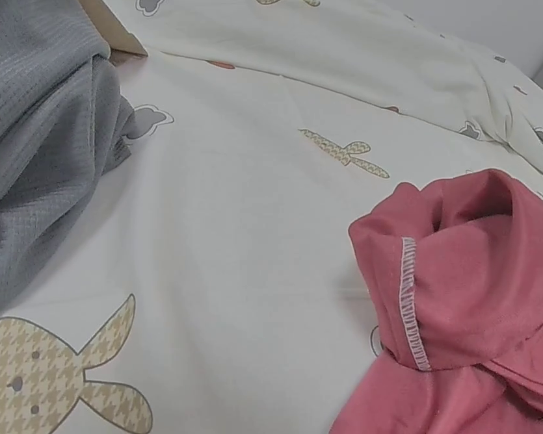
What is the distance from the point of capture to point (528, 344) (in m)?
0.115

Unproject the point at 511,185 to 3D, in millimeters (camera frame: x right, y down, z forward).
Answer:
(83, -16, 104)

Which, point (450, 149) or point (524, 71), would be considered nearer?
point (450, 149)

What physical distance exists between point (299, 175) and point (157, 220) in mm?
102

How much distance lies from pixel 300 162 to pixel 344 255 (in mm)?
87

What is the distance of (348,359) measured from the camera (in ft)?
0.461

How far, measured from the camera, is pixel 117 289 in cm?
14.3

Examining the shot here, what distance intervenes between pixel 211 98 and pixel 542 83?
1334 millimetres

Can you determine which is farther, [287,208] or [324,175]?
[324,175]

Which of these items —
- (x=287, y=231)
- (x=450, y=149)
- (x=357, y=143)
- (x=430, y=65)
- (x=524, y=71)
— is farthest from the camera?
(x=524, y=71)

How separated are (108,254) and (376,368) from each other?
133 millimetres

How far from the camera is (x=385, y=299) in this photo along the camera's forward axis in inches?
4.63

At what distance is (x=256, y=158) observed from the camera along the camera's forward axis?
0.241m

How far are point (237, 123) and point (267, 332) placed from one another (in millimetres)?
182

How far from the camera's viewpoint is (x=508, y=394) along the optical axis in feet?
0.384

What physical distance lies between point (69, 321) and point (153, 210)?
7.0cm

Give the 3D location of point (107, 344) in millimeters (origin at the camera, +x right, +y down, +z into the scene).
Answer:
(-67, 45, 125)

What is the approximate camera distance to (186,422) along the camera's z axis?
0.105 meters

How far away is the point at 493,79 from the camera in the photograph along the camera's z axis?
0.441 m

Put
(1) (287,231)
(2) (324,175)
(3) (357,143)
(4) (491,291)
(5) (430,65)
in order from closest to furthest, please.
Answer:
1. (4) (491,291)
2. (1) (287,231)
3. (2) (324,175)
4. (3) (357,143)
5. (5) (430,65)

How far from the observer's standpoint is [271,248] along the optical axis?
0.592 ft

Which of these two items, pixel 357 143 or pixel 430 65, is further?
pixel 430 65

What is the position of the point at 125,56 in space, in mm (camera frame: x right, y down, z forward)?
(-146, -161, 334)
